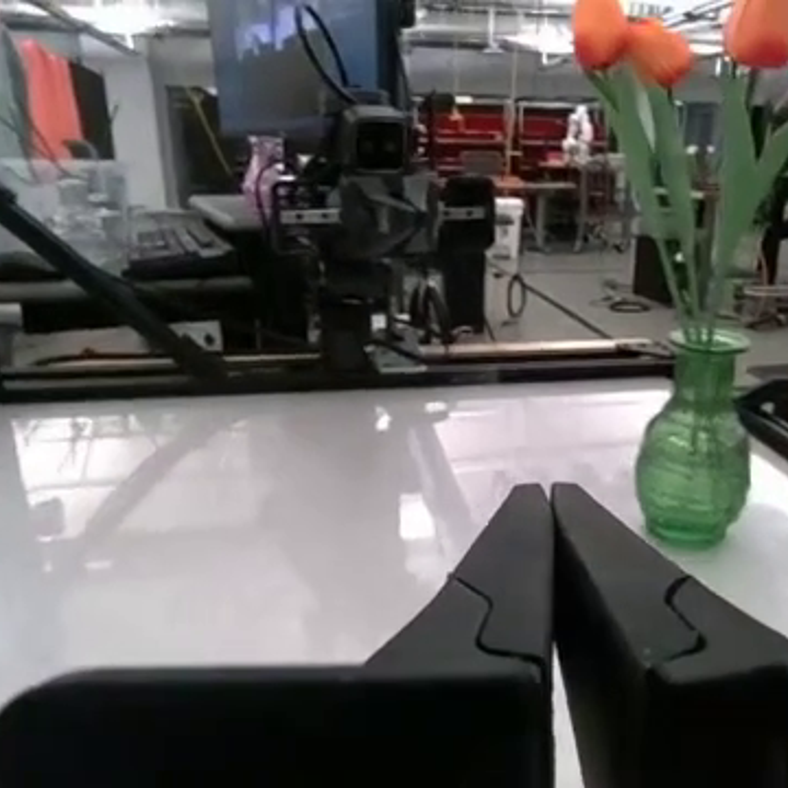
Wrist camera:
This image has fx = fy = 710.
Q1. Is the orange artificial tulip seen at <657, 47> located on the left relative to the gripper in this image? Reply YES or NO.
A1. NO

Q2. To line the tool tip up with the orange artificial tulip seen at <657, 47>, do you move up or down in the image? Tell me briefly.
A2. Looks like up.

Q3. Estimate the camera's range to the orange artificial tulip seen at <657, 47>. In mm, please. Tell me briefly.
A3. It's 411 mm away.

